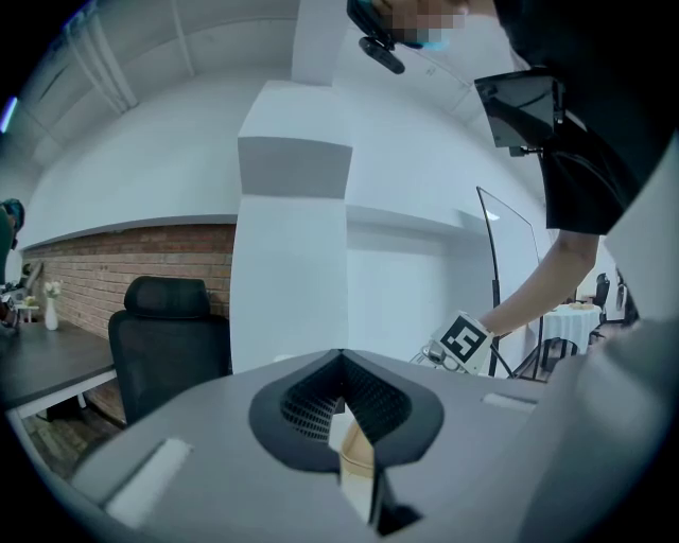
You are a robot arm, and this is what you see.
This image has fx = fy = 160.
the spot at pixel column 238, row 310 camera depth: 48.8 cm
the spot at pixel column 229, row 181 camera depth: 57.2 cm
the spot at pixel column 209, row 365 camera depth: 45.8 cm
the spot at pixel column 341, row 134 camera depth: 48.9 cm
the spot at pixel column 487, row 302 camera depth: 102.6 cm
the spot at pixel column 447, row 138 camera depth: 102.0 cm
